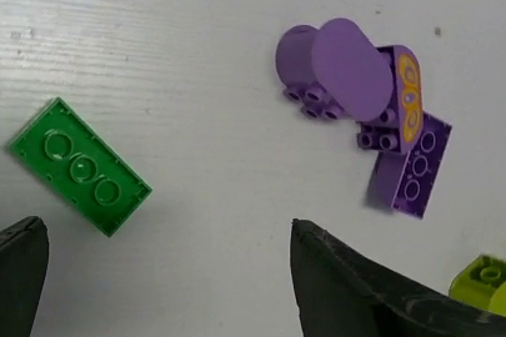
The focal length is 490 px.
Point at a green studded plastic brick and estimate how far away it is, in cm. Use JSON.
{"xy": [56, 145], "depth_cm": 22.3}
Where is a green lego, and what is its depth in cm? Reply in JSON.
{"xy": [491, 285], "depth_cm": 35.4}
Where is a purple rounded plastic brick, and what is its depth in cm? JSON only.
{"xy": [350, 69], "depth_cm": 25.9}
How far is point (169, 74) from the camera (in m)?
0.250
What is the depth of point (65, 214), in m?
0.238
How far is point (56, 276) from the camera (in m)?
0.241
